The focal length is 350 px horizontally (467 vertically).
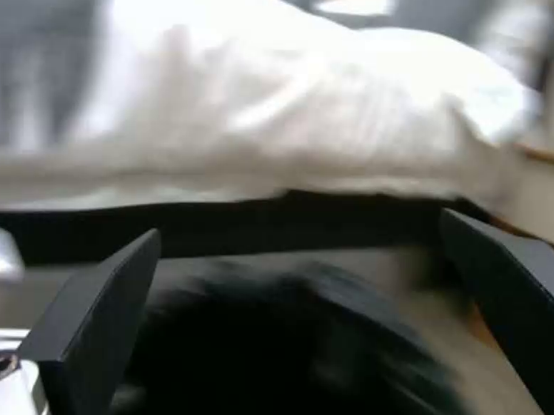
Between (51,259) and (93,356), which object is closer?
(93,356)

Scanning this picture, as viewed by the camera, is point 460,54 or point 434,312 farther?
point 434,312

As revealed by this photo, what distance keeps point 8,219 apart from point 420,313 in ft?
3.503

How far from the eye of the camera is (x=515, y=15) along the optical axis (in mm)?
1092

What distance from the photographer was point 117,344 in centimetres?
9.6

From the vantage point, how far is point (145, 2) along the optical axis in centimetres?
44.2

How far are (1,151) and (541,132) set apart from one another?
4.767 feet

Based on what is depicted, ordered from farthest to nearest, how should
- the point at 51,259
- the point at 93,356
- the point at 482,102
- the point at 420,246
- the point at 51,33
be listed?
the point at 420,246, the point at 482,102, the point at 51,259, the point at 51,33, the point at 93,356

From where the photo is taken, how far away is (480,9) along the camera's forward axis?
106.8 cm

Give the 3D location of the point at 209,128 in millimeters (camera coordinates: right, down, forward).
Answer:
(-100, -88, 518)

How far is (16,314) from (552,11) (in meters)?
1.497

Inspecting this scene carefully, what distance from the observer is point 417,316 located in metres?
1.094

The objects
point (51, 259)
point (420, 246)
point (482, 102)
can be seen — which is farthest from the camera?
point (420, 246)

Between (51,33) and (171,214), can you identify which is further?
(171,214)

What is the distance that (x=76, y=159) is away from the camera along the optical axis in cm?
43.0

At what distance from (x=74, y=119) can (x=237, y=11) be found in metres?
0.257

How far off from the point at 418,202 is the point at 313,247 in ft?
1.036

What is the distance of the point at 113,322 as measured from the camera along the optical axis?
0.093 metres

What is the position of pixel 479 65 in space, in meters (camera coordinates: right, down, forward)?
(0.477, -0.251, 0.822)

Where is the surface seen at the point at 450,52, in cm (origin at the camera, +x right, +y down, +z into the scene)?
(43.3, -29.2, 87.3)

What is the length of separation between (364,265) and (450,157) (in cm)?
27.7

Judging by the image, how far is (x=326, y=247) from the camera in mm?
795

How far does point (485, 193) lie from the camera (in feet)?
3.017
